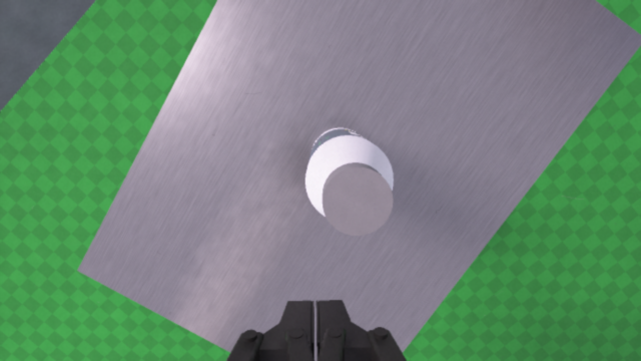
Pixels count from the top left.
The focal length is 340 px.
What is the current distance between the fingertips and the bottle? About 2.2 in.
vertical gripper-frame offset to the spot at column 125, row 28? 5.6 in up.
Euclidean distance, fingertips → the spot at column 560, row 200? About 10.2 in.
